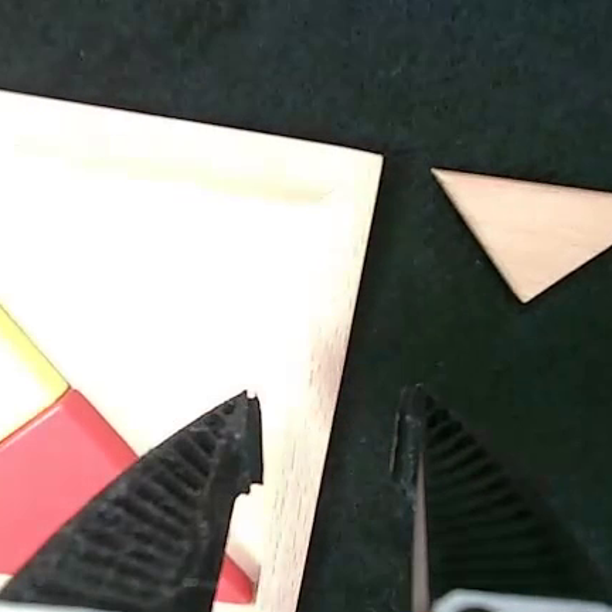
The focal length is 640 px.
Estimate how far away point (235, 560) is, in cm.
16.1
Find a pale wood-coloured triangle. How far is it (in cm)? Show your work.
Position in the image: (546, 227)
Opposite edges: (535, 296), (550, 184)
Span in the image = sqrt((550 - 535)**2 + (296 - 184)**2) = 113 px
True span ~ 2.3 cm
Distance from the camera = focal length * true span / span in the image = 640 * 2.3 / 113 = 13.0 cm
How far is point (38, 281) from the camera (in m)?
0.14
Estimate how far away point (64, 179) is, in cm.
13.5
